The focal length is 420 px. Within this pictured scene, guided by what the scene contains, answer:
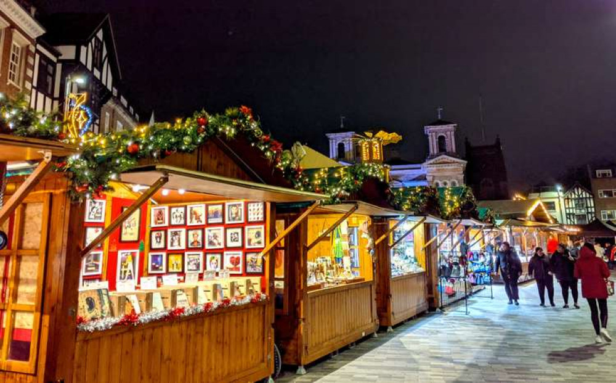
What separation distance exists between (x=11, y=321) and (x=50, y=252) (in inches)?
25.2

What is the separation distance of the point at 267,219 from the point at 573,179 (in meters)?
68.1

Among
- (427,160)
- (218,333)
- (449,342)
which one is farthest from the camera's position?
(427,160)

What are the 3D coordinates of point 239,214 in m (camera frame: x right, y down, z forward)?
(-0.96, 0.32, 5.89)

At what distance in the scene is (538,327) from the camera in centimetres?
903

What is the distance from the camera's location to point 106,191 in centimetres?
339

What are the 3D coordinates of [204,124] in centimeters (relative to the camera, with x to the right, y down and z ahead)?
(-103, -67, 414)

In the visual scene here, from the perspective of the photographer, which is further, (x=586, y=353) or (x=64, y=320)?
(x=586, y=353)

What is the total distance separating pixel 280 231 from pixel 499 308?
8081mm

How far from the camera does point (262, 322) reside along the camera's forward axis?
5410mm

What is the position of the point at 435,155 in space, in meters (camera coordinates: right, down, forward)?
(15.37, -4.32, 50.25)

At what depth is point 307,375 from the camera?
19.0 feet

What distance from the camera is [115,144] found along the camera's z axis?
3457 millimetres

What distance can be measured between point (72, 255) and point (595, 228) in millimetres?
29334

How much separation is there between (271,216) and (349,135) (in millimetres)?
46888

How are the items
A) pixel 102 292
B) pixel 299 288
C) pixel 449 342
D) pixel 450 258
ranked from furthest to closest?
pixel 450 258, pixel 449 342, pixel 299 288, pixel 102 292

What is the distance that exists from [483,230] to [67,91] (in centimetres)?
1639

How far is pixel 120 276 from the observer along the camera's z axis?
206 inches

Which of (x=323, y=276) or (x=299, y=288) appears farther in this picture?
(x=323, y=276)

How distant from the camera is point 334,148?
173ft

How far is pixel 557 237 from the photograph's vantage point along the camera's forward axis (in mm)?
30000

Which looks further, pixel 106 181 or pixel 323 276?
pixel 323 276

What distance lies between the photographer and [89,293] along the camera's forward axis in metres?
3.52
